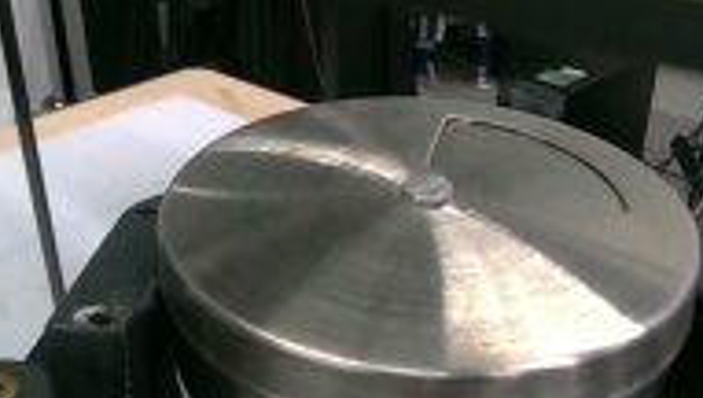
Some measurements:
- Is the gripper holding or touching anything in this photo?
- No gripper fingers can be clearly identified in the photo, so no contact can be confirmed.
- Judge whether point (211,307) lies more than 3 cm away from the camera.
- Yes.
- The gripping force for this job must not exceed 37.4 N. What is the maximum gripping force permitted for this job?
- 37.4 N
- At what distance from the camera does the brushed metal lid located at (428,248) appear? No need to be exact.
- Around 8 cm.
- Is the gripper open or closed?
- It cannot be determined from this view.
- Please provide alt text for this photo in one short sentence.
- A round, shiny metal disc with a small central knob and a thin, bent line on its top, in front of a pale surface with a wooden edge.
